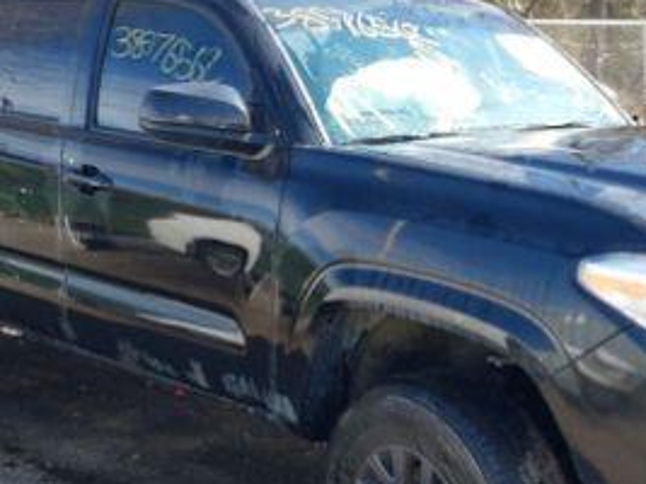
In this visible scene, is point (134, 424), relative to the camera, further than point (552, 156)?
Yes

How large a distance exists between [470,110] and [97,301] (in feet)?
4.82

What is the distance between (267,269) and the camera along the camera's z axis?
413 centimetres

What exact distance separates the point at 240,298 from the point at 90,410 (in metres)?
2.22

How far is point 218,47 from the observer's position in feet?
14.8

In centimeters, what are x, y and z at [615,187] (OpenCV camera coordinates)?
(78, -14, 361)

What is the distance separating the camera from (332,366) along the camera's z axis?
159 inches

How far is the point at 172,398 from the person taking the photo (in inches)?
251

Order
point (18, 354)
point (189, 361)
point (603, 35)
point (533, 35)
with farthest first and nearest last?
point (603, 35)
point (18, 354)
point (533, 35)
point (189, 361)

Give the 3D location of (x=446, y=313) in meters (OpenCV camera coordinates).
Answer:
(0.32, 0.19, 3.54)

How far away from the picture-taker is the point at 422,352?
155 inches

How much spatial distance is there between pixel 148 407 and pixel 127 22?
2012 millimetres

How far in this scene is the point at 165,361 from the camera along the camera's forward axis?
4626 millimetres

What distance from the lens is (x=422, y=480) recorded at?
3.69m

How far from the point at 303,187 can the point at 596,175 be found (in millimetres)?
858

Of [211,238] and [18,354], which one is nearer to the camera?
[211,238]

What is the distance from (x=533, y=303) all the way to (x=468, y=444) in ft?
1.35

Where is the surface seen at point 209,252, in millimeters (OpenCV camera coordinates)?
(-358, 36, 4337)

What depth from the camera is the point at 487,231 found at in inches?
138

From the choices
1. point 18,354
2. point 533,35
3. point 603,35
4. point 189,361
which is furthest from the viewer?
point 603,35

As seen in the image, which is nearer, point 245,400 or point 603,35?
point 245,400

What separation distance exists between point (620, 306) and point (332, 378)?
112cm

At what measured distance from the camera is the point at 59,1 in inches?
208
